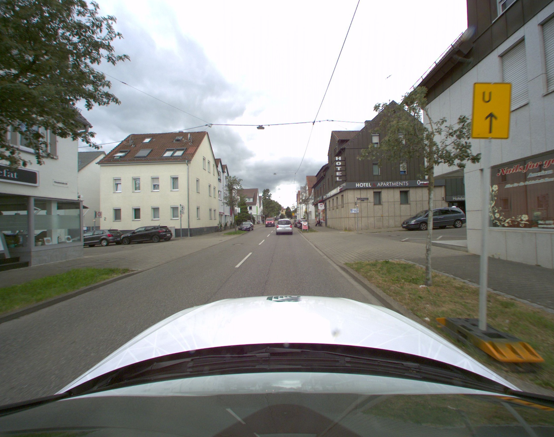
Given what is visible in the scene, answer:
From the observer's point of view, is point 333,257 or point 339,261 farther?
point 333,257

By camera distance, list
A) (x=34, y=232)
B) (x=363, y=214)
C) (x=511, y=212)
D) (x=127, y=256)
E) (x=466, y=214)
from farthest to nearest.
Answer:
(x=363, y=214), (x=127, y=256), (x=34, y=232), (x=466, y=214), (x=511, y=212)

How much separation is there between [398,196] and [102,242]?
27.0 m

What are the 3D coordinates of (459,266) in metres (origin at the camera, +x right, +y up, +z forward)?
(4.92, -1.34, 5.71)

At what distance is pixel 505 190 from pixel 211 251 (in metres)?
11.9

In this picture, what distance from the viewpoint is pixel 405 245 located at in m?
9.80

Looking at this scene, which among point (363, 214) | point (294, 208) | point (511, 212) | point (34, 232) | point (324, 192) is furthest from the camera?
point (294, 208)

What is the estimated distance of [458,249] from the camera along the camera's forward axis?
7.64m

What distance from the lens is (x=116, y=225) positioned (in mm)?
20877

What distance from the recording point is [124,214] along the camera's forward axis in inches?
823

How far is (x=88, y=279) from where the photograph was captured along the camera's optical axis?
18.5 ft

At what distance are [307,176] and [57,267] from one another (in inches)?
1998

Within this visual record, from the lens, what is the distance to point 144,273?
6589mm

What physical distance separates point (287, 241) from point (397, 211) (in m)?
12.6

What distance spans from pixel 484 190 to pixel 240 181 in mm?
21935

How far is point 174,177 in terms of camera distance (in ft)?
69.1

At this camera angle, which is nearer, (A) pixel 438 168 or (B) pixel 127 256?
(A) pixel 438 168

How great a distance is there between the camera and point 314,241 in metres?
14.2

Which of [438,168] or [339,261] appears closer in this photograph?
[339,261]

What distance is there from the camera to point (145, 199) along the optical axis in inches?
822

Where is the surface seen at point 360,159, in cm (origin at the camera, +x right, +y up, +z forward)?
(195, 141, 508)

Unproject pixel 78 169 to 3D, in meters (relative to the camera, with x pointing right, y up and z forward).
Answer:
(-9.40, 2.18, 9.61)

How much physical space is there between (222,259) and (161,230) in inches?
454
